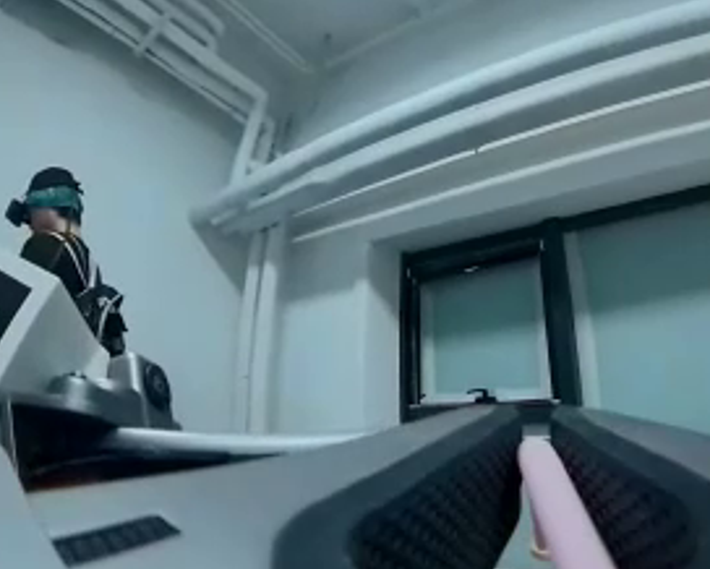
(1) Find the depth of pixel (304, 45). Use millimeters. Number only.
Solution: 2558
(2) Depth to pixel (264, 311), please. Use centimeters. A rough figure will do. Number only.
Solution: 230
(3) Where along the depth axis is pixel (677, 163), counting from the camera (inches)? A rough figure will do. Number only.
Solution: 40
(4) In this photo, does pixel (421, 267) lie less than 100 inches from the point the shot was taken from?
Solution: yep
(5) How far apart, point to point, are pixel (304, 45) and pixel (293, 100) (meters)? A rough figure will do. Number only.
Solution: 0.40
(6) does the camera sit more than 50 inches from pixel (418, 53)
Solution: yep
